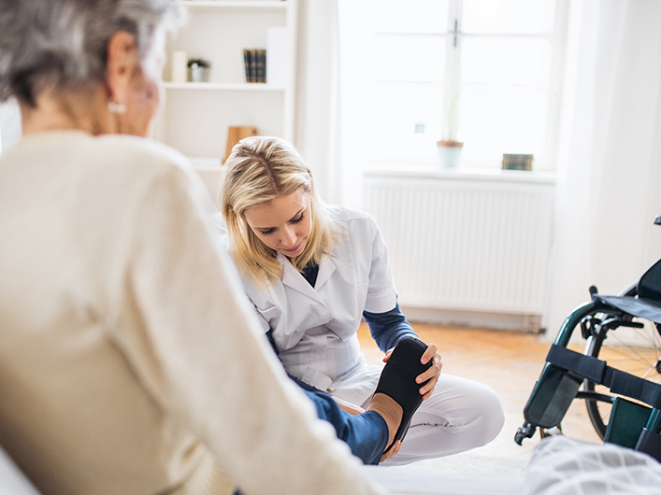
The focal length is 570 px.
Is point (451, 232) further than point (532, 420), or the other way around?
point (451, 232)

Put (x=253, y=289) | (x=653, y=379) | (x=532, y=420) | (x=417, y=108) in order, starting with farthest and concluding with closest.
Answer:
1. (x=417, y=108)
2. (x=653, y=379)
3. (x=532, y=420)
4. (x=253, y=289)

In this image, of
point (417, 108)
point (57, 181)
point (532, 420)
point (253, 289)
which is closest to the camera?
point (57, 181)

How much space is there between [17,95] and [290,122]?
8.26ft

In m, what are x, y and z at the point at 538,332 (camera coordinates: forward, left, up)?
(3.27, -1.16, -0.48)

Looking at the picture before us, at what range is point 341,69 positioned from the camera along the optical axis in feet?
9.88

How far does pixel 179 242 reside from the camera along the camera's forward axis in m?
0.48

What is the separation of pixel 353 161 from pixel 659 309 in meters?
1.68

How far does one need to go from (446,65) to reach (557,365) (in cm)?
215

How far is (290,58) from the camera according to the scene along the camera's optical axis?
2940mm

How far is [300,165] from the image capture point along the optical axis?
1377 mm

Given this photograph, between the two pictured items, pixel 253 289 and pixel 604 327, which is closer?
pixel 253 289

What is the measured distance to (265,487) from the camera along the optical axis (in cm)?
51

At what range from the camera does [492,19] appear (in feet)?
10.8

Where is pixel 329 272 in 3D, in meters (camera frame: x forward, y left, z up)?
(1.44, 0.00, -0.06)

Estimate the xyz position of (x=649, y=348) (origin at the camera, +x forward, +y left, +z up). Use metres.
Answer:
(3.13, -1.68, -0.54)

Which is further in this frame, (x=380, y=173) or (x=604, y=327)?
(x=380, y=173)

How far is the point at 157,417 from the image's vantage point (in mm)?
536

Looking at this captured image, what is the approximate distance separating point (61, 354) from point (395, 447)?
762 mm

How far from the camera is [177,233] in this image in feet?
1.57

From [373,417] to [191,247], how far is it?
0.60m

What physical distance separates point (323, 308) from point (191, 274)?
953 millimetres

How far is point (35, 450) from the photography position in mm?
525
